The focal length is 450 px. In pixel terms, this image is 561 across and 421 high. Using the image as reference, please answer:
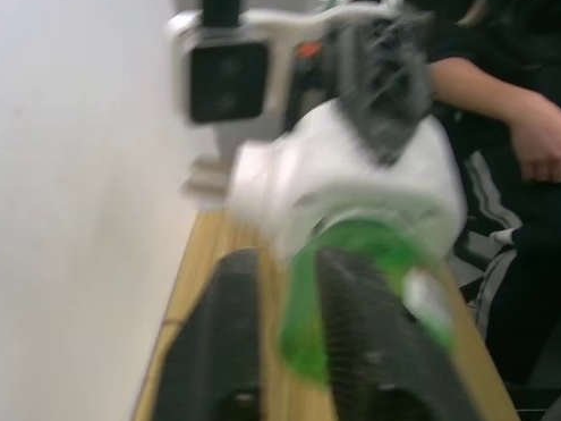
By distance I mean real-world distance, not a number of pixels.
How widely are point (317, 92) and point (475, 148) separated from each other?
0.837 meters

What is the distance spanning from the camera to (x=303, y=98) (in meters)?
0.198

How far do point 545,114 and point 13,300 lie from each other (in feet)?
2.740

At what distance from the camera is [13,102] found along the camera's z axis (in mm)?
295

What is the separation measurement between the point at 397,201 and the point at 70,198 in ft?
0.950

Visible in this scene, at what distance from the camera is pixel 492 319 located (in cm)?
92.5

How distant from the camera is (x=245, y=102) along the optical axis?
0.202 metres

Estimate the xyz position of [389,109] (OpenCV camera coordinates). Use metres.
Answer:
(0.032, -0.030, 0.139)

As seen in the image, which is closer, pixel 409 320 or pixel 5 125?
pixel 409 320

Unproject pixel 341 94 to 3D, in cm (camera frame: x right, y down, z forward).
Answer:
(1.9, -3.7, 14.8)

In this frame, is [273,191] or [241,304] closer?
[241,304]

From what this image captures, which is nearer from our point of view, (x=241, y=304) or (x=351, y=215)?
(x=241, y=304)

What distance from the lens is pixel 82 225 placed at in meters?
0.344

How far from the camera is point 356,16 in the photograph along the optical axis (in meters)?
0.185

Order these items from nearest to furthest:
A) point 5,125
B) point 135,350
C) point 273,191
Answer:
1. point 273,191
2. point 5,125
3. point 135,350

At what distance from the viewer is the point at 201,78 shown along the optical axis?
188 millimetres

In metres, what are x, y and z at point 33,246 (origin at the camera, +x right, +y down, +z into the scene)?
(-0.164, 0.024, 0.285)

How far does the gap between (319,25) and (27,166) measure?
219mm

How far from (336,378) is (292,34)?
0.533ft

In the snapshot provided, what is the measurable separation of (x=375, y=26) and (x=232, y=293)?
0.132 metres

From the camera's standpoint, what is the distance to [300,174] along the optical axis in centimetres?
12.2

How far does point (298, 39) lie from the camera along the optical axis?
7.94 inches

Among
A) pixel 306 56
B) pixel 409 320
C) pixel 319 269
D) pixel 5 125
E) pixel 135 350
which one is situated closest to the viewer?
pixel 409 320
